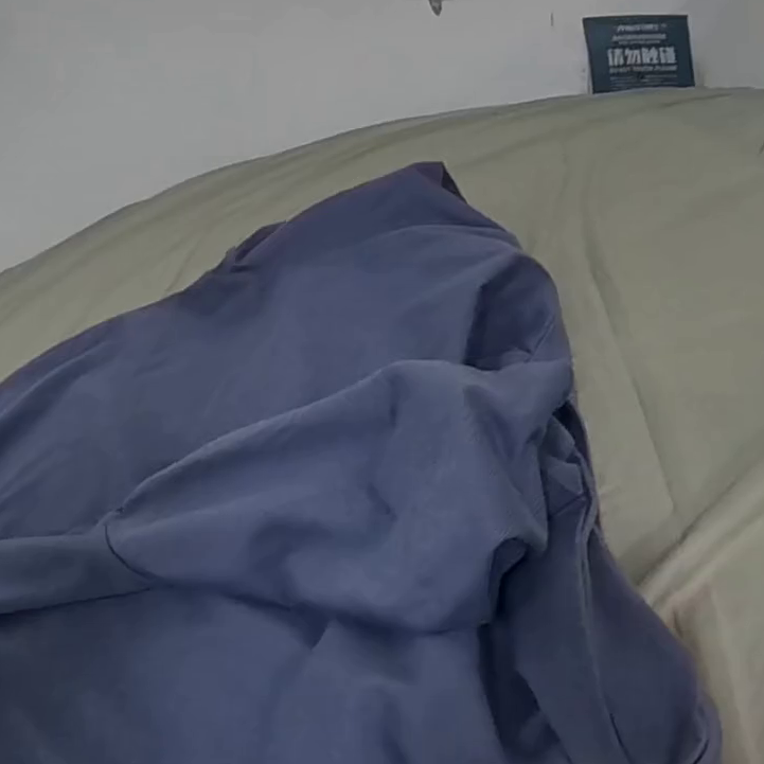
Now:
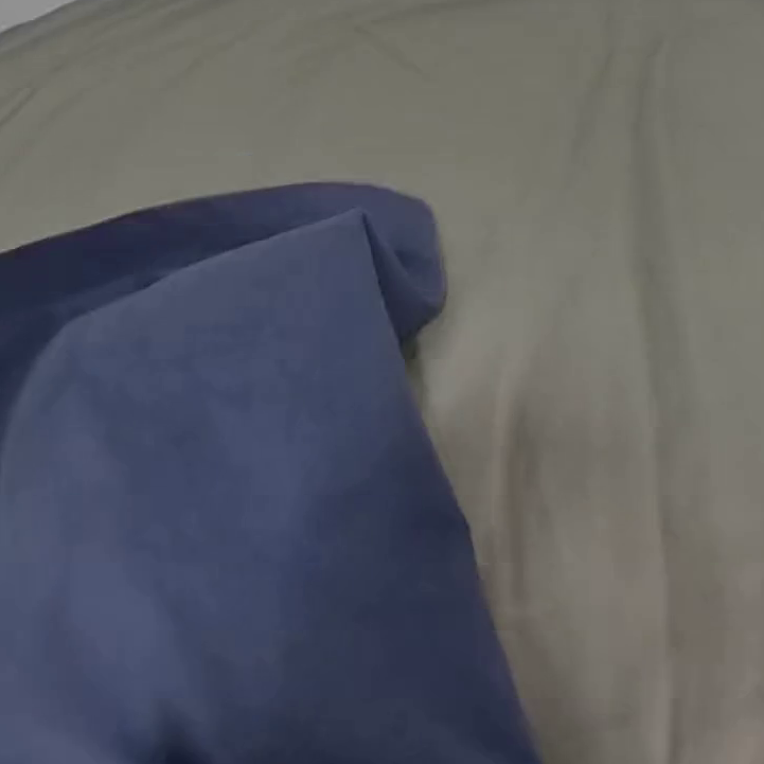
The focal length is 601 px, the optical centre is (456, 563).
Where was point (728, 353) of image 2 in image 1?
[631, 272]
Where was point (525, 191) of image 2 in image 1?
[531, 238]
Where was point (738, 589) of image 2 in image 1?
[645, 334]
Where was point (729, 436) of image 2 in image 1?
[634, 295]
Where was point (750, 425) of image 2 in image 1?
[644, 290]
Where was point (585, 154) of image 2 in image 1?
[557, 218]
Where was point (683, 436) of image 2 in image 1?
[613, 298]
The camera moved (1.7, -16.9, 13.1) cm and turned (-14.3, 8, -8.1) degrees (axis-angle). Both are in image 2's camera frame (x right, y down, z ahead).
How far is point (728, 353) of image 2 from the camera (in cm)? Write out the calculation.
Match in image 1: (631, 272)
Lens distortion: too large to triangulate
Depth by eye: about 13.6 cm
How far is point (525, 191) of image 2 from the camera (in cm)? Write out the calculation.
Match in image 1: (531, 238)
Lens distortion: too large to triangulate
Depth by eye: about 16.1 cm
